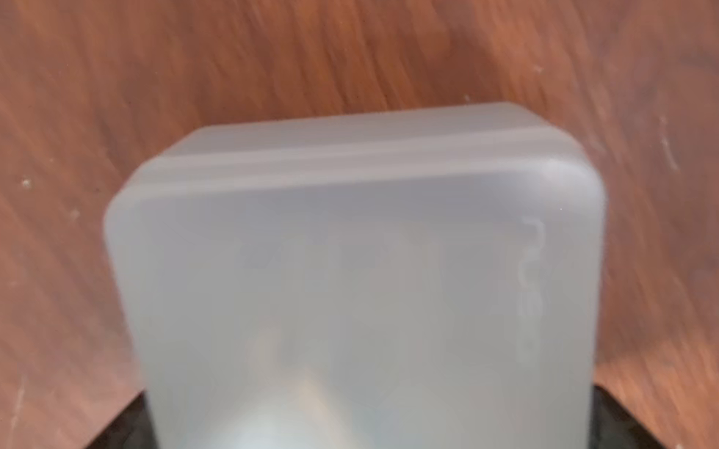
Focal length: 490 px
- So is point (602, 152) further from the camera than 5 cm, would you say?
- Yep.
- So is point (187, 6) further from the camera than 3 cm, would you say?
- Yep.
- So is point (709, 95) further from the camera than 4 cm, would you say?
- Yep.
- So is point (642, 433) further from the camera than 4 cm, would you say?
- Yep.
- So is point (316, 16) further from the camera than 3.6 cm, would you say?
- Yep.
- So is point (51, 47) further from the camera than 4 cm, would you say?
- Yep.
